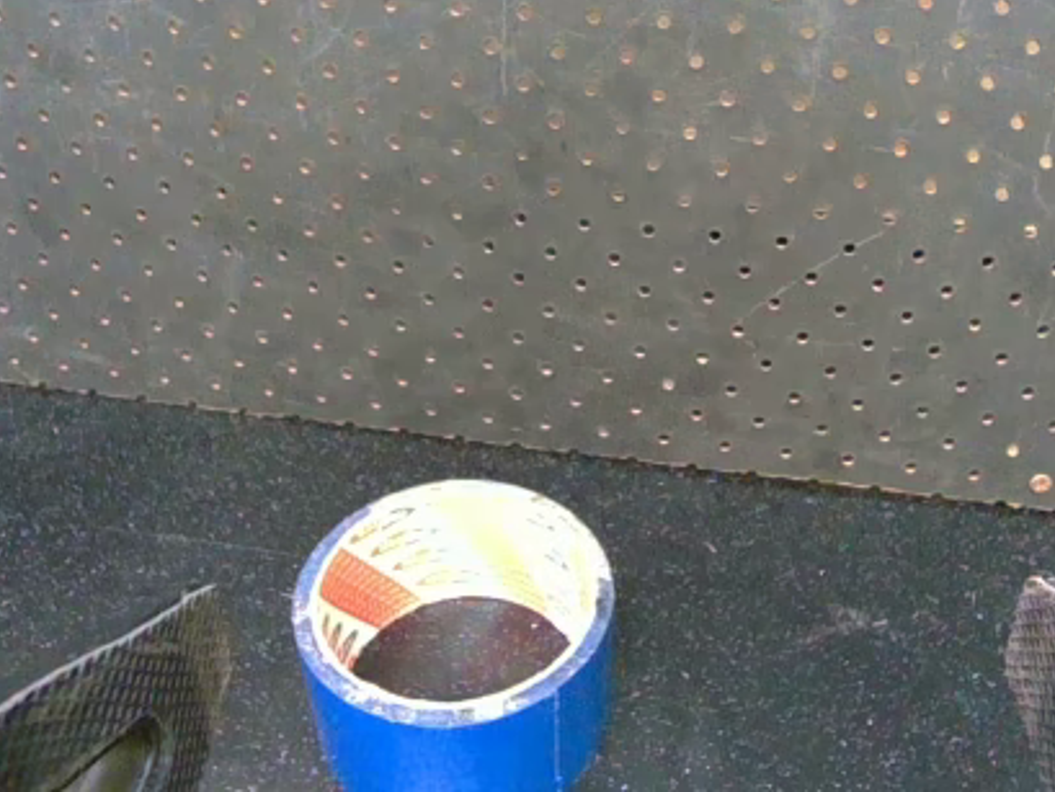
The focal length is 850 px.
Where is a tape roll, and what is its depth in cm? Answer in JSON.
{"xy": [457, 584], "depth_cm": 29.3}
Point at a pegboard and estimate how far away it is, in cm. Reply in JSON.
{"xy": [904, 184], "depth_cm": 31.4}
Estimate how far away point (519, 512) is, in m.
0.274
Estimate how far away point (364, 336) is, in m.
0.378
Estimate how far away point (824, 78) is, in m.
0.305
